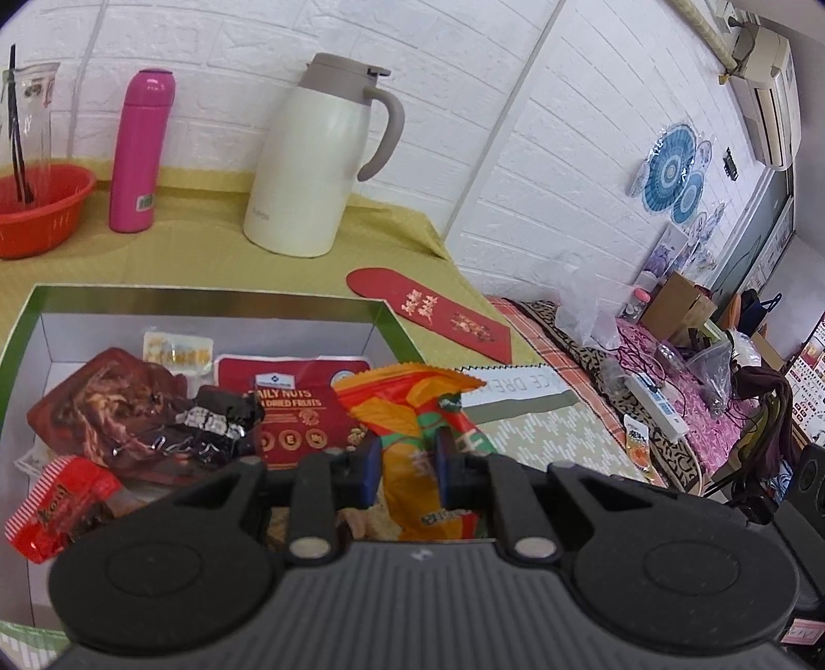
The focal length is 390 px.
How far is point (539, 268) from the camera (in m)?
0.916
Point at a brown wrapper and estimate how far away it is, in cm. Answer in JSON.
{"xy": [103, 402], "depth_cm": 15.8}
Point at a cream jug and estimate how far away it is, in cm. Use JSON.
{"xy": [315, 160], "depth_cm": 39.7}
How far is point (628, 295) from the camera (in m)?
1.253
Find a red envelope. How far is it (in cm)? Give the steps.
Location: (433, 315)
Opposite edges: (352, 271), (511, 350)
Span in the image = sqrt((511 - 352)^2 + (350 - 271)^2) = 178 px
Actual span ≈ 22.9 cm
Distance = focal length * actual span / span in the image = 390 * 22.9 / 178 = 50.2 cm
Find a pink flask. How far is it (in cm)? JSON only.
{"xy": [139, 150], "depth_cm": 30.0}
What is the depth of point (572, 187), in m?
0.782
